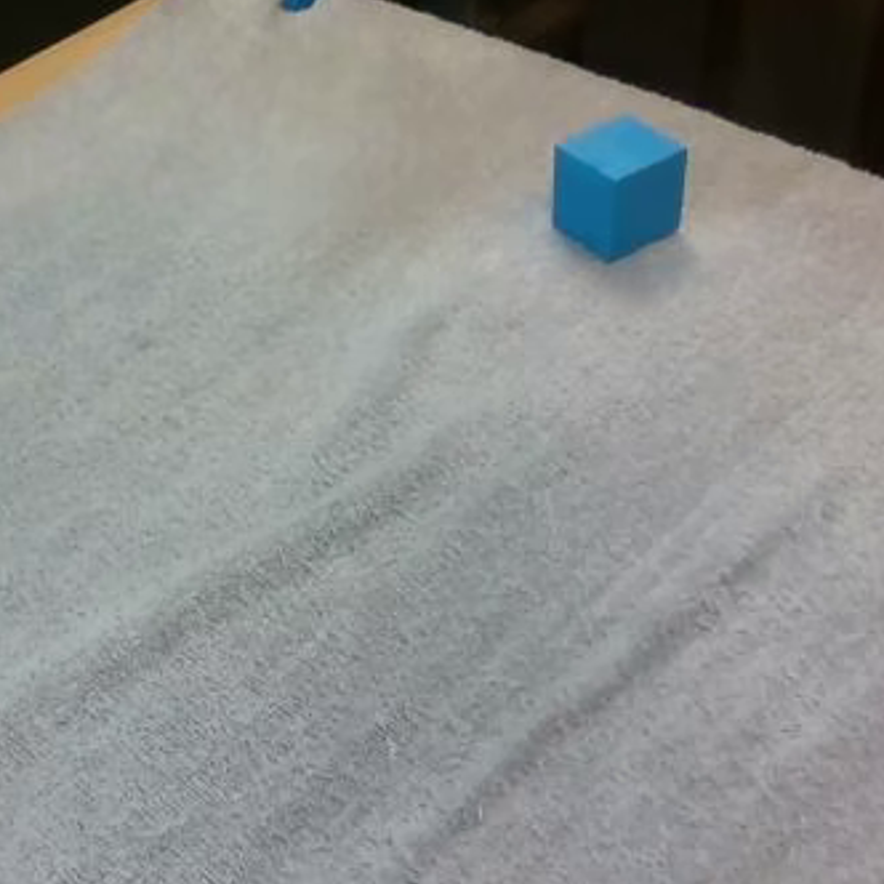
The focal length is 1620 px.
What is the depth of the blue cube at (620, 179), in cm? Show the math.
True span: about 5.9 cm
Edges: (620, 118), (620, 256)
Span in pixels = 256 - 118 = 138 px
Distance = focal length * true span / span in pixels = 1620 * 5.9 / 138 = 69.3 cm
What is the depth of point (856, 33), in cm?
159.1
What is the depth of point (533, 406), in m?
0.63
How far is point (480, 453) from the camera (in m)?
0.61
